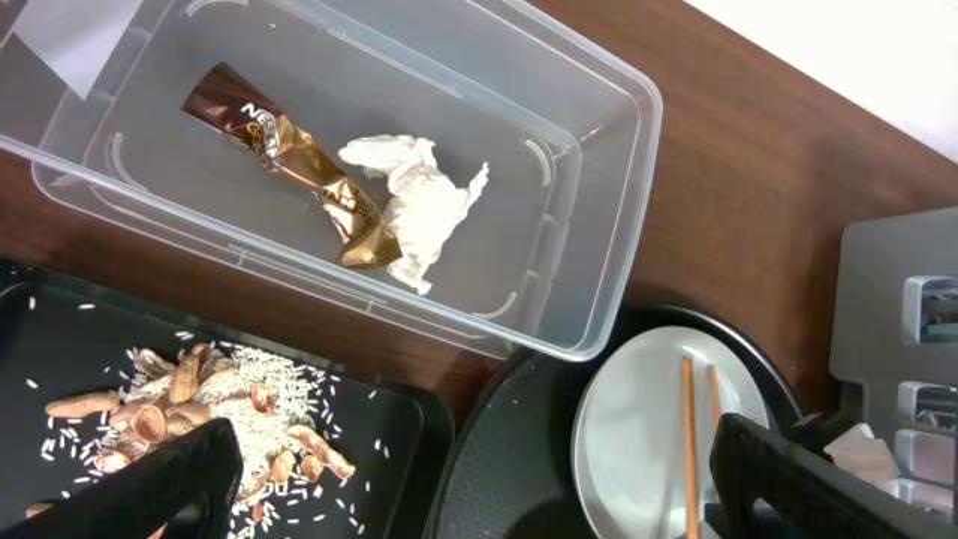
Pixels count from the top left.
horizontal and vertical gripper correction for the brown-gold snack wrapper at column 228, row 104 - Left 143 mm and up 36 mm.
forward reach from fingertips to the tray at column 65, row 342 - 150 mm.
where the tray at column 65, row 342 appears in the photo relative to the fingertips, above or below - Above.
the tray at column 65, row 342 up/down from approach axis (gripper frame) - Down 80 mm.
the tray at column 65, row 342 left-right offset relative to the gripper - Left 229 mm.
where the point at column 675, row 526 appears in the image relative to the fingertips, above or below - Below.
